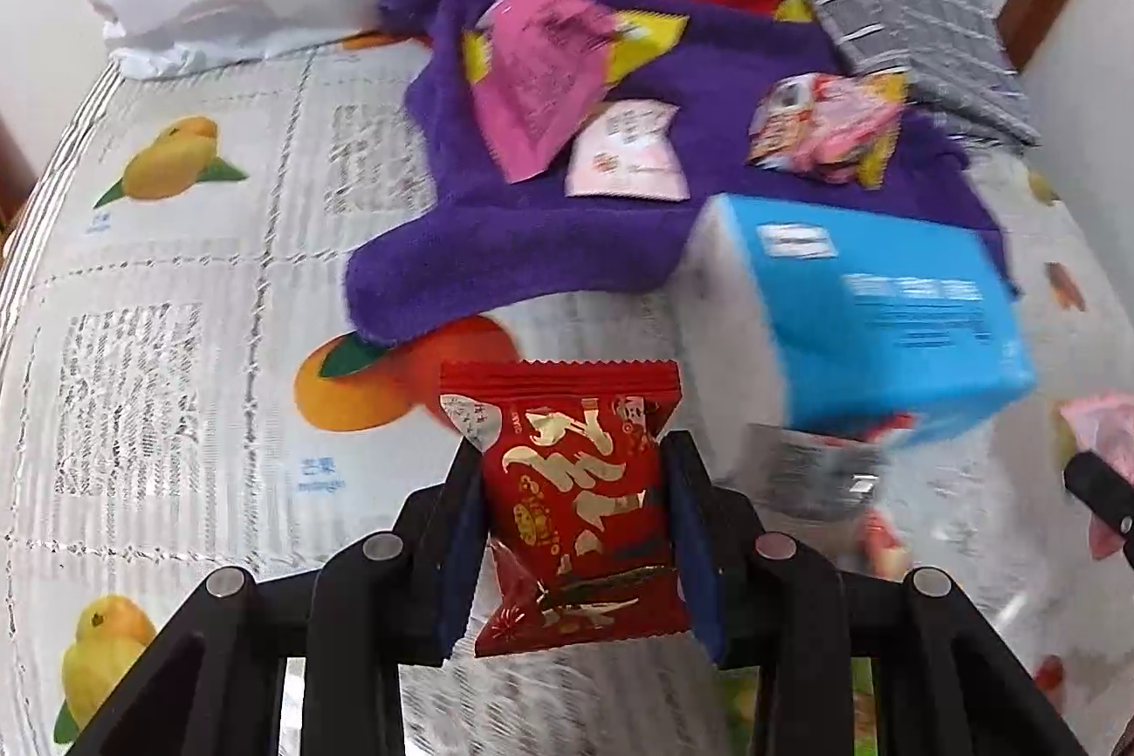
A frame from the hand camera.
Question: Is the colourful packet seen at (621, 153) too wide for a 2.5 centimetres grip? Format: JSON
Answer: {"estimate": true}

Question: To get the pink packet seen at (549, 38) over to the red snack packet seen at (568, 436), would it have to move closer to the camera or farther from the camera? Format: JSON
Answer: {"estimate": "closer"}

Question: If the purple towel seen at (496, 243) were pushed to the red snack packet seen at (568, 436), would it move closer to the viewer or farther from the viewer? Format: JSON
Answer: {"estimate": "closer"}

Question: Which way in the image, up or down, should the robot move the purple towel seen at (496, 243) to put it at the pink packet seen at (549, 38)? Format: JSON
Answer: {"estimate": "up"}

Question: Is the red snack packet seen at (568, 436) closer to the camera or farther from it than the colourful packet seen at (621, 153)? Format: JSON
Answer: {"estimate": "closer"}

